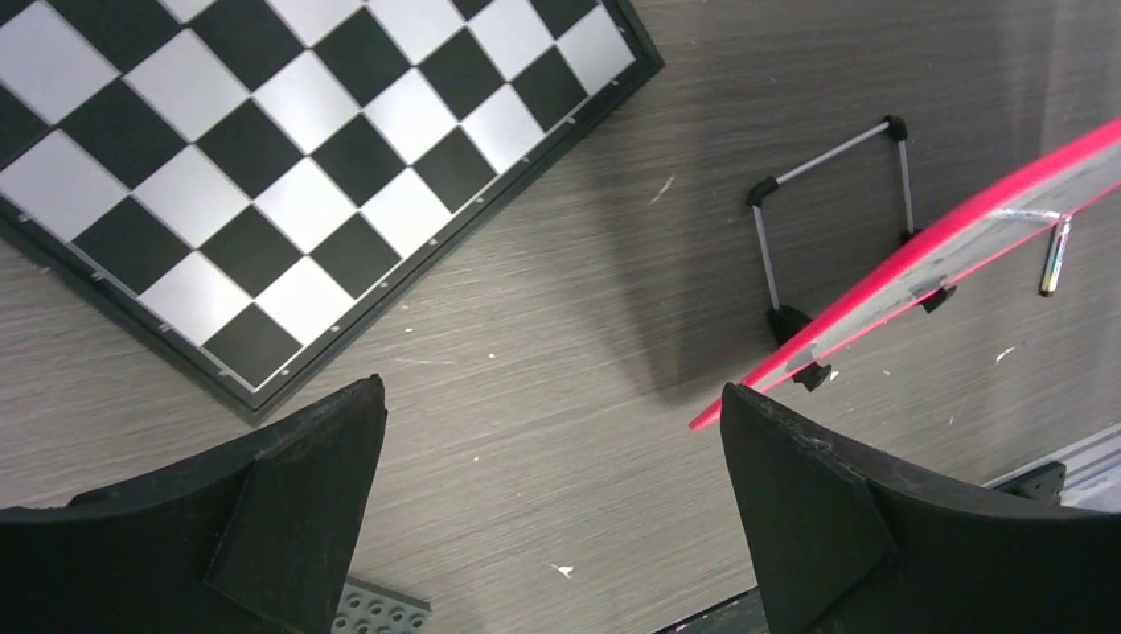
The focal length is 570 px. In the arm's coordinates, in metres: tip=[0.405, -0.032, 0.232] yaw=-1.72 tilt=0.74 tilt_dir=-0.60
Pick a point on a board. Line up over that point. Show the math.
Board: pixel (262, 148)
Where the gripper would land: (423, 277)
Gap right in the picture ≈ -0.079 m
Gap up in the picture ≈ 0.072 m
Picture right, in the arm's axes = (cos(yaw), sin(yaw)) = (cos(-1.72), sin(-1.72)) = (-0.149, -0.989)
Picture up, in the arm's axes = (-sin(yaw), cos(yaw)) = (0.989, -0.149)
Move = gap right * picture right + gap up * picture up = -0.079 * (-0.149, -0.989) + 0.072 * (0.989, -0.149) = (0.083, 0.067) m
Target = tip + move = (0.405, -0.032) + (0.083, 0.067) = (0.488, 0.035) m
Length of the move = sqrt(0.083^2 + 0.067^2) = 0.107 m
Lined up before moving (within 0.02 m)? 0.107 >= 0.02, so no
